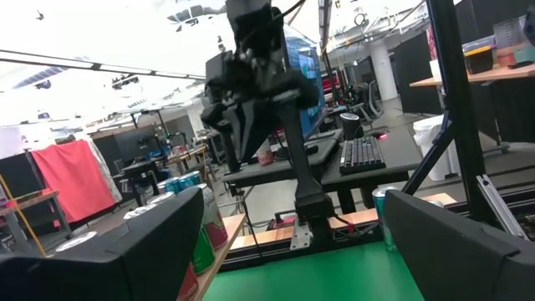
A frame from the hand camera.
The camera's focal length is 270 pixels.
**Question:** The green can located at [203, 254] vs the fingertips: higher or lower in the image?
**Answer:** Lower

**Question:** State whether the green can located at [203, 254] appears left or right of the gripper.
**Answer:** Left

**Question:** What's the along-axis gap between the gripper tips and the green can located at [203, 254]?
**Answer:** Approximately 268 mm

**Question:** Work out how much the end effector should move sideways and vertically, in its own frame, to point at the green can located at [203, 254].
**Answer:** Left: 122 mm and down: 257 mm

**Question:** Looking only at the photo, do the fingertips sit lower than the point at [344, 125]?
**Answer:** Yes

